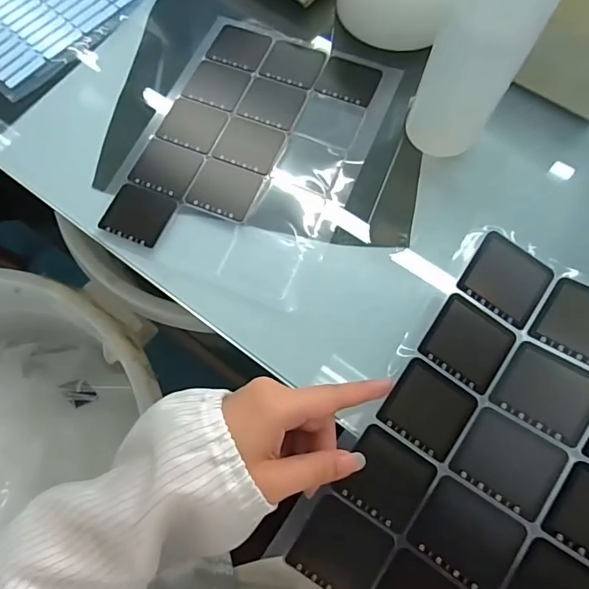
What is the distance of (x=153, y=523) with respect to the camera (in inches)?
9.61

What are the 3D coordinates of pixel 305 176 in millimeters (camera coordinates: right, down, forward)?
(8, -108, 413)

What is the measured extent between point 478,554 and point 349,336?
0.165 meters

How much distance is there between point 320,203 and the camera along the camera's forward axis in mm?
401

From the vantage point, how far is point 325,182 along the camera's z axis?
40.9 centimetres

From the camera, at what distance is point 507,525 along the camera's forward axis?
0.285 m

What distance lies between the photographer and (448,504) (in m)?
0.295

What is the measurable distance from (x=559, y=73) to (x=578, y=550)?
1.217ft

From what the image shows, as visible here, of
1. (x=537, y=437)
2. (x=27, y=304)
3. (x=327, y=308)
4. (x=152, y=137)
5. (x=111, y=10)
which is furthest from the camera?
(x=27, y=304)

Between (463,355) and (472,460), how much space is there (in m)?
0.068

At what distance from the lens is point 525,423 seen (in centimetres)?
30.3

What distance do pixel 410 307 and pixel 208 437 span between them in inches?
7.54

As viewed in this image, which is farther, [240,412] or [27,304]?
[27,304]

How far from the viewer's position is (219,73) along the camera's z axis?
444 mm

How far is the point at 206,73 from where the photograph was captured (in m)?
0.443

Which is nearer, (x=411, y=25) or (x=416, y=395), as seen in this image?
(x=416, y=395)

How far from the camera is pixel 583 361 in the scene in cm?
30.7

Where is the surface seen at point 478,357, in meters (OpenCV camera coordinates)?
(0.124, 0.043, 0.316)

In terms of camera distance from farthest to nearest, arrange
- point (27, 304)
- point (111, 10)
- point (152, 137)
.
point (27, 304)
point (111, 10)
point (152, 137)

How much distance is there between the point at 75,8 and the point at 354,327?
45.1cm

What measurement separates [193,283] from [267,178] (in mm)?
117

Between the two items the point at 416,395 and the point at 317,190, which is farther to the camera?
the point at 317,190

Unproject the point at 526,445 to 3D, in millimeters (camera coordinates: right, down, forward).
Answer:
(147, 97, 299)
